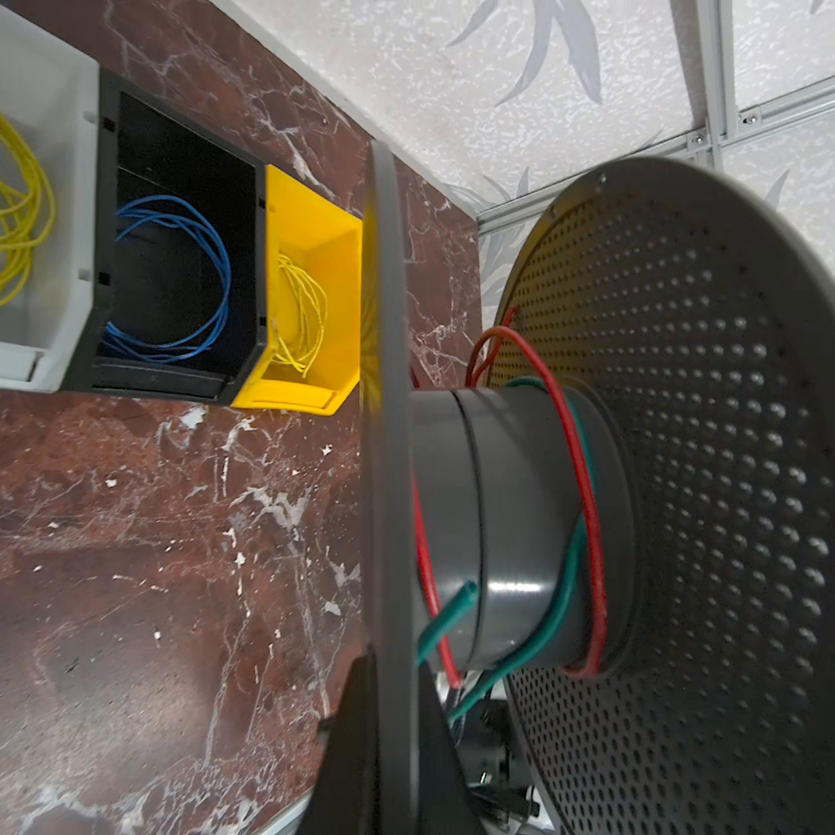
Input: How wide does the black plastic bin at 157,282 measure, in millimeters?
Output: 116 mm wide.
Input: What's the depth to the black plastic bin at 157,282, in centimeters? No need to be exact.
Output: 37 cm.
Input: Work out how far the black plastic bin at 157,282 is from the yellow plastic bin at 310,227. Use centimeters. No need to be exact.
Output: It comes to 15 cm.
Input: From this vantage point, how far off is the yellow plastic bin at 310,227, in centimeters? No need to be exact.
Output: It's about 46 cm away.
